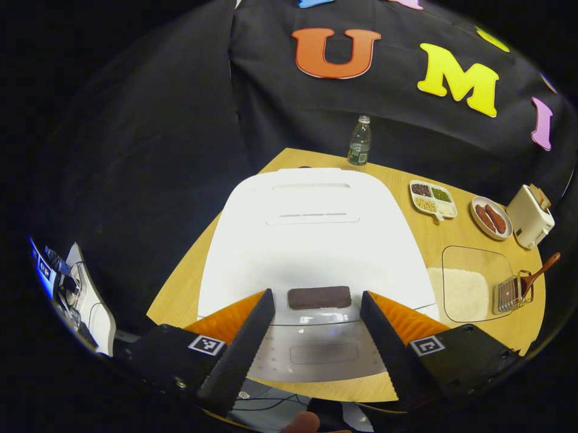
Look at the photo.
> Am I right that the spot at pixel (428,310) is closer to the camera than the spot at pixel (171,264), or not? Reply YES or NO.
YES.
> Am I right that the spot at pixel (449,156) is closer to the camera than the spot at pixel (204,305), or not? Reply YES or NO.
NO.
> Am I right that the spot at pixel (378,245) is closer to the camera than the spot at pixel (188,160), or not? Reply YES or NO.
YES.
> Range to the spot at pixel (386,290) (centimeters)? Round it. Don't use digits.
Fourteen centimetres.
